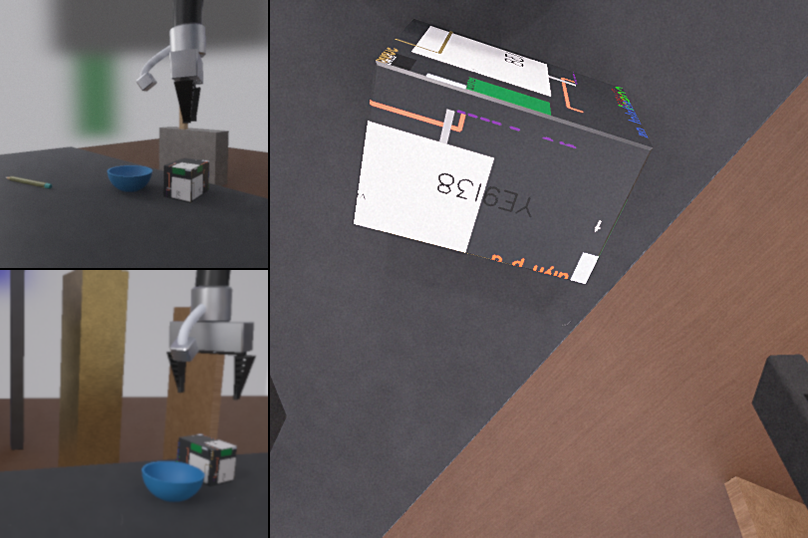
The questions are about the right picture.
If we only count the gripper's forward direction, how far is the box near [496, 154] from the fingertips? Around 7.3 cm.
